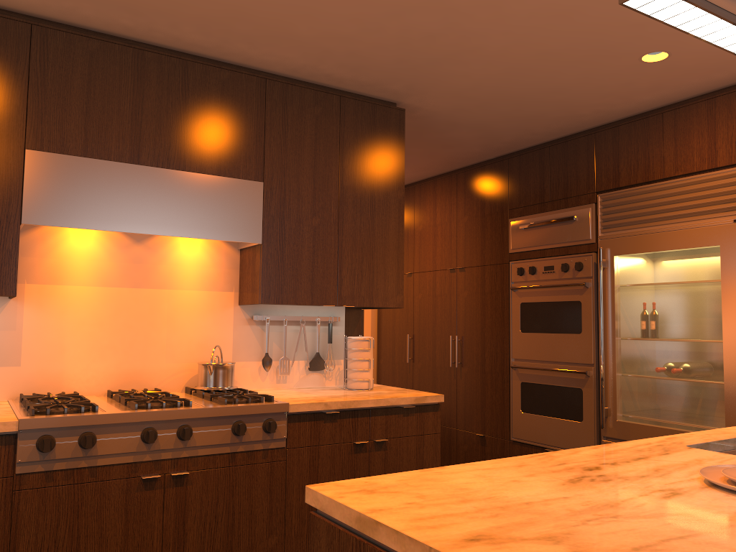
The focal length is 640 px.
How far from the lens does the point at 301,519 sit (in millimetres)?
2891

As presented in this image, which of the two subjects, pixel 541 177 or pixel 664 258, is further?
pixel 541 177

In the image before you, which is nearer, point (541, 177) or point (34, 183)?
point (34, 183)

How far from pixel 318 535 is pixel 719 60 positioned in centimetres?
301

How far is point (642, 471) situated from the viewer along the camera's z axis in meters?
1.60

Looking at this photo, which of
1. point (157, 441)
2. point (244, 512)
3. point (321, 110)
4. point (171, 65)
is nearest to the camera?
point (157, 441)

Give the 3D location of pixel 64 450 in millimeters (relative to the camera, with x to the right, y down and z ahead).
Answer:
(-1134, 651, 2380)

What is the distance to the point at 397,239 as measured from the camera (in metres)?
3.69

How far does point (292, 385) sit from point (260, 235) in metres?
0.92

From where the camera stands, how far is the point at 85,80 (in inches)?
111

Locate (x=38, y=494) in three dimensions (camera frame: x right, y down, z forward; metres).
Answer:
(-1.21, 0.80, 2.34)

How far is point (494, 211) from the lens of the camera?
4915mm

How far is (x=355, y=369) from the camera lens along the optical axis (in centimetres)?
348

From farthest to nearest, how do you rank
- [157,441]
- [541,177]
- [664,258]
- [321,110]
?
1. [541,177]
2. [664,258]
3. [321,110]
4. [157,441]

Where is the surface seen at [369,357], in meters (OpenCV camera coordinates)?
(0.01, 0.45, 3.50)

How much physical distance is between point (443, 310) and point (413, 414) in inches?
86.2

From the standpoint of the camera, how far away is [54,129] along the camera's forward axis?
2.75 metres

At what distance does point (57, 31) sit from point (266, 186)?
114 centimetres

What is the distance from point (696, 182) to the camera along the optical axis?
3563mm

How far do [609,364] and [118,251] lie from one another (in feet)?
9.57

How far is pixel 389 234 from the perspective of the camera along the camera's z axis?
3.66 meters

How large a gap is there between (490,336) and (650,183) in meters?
1.65

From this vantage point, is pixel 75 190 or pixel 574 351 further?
pixel 574 351
